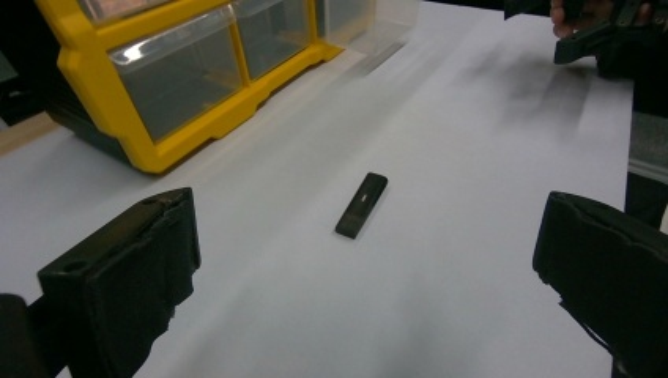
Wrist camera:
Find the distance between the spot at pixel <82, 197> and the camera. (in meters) 0.283 meters
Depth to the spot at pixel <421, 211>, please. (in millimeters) 258 millimeters
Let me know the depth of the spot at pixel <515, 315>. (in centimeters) 20.0 centimeters
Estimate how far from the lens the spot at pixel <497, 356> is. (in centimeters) 18.4 centimeters
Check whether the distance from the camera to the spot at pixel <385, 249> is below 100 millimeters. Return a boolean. false
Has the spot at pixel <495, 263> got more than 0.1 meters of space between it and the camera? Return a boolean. true
